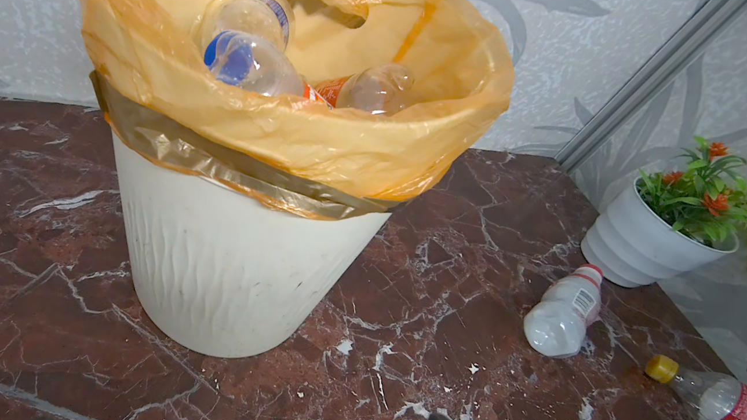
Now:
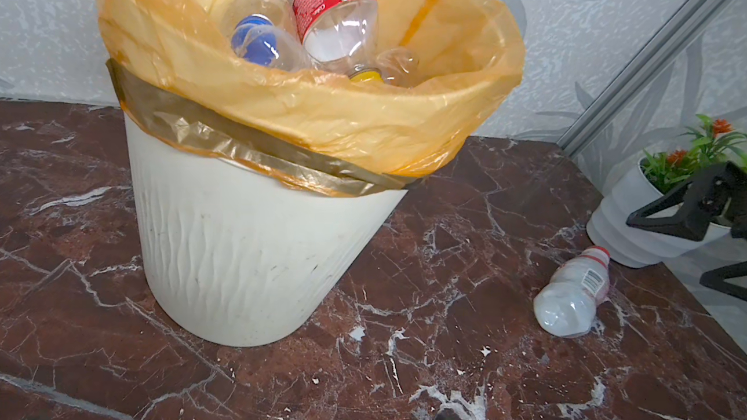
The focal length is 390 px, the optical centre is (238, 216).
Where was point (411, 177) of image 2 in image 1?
[394, 201]
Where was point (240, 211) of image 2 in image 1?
[221, 228]
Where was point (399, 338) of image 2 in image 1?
[387, 352]
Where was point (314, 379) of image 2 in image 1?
[299, 393]
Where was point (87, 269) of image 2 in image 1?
[74, 273]
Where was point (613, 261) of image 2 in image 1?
[606, 280]
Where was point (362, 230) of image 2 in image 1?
[346, 250]
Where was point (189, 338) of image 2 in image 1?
[175, 347]
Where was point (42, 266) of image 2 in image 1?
[29, 269]
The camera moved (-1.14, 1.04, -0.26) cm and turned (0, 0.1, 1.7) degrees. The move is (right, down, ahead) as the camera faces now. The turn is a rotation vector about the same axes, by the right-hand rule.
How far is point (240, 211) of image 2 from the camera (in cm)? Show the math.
In image 1: (221, 228)
Lens distortion: small
Without the rotation = (221, 228) rotated by (0, -0.1, -1.7) degrees = (221, 229)
Parallax in x = 221 − 240 = -19 px
Pixels from centre = 221 − 238 = -17 px
Depth = (focal length × move right − pixels from centre × move ahead) / parallax = (390 × (-1.14) − (-17) × (-0.26)) / (-19) = (-444.6 − 4.42) / (-19) = -449.02 / (-19) = 23.6 cm
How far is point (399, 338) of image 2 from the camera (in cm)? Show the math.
In image 1: (387, 352)
Lens distortion: small, but non-square pixels can throw off triangulation
Depth ≈ 44.8 cm
